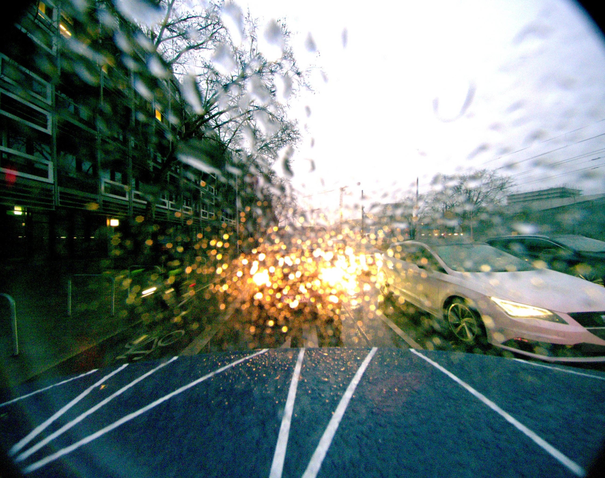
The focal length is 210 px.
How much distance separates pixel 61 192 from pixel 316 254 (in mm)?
14903

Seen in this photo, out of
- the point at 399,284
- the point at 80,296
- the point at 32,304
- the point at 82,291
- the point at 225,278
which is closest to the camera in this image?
the point at 399,284

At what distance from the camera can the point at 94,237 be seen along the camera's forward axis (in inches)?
770

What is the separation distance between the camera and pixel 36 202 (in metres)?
11.2

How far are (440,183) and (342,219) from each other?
43014 mm

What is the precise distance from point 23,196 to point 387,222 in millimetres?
79998

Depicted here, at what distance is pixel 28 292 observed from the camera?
6.60 meters

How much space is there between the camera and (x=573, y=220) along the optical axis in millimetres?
27680

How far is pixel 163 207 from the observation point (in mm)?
20193

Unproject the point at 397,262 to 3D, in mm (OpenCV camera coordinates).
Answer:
(2215, 508, 5007)

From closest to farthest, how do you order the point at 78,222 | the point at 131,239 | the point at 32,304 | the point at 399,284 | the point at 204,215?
the point at 399,284 < the point at 32,304 < the point at 78,222 < the point at 131,239 < the point at 204,215

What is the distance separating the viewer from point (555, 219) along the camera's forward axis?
34.7 m

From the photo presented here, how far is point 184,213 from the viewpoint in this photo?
26161mm

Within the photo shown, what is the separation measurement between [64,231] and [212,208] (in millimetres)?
20701

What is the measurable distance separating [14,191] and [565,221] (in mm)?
59351

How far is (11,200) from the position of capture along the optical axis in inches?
372

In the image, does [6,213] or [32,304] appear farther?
[6,213]

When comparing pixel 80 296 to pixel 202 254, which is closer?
pixel 80 296

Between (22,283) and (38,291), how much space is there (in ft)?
7.70

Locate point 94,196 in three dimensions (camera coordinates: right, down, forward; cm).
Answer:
(-1311, -282, 1331)

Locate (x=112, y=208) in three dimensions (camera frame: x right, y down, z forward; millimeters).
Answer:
(-14218, -2446, 15773)

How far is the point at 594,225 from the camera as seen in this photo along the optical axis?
1174 inches

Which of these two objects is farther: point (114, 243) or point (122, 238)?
point (122, 238)
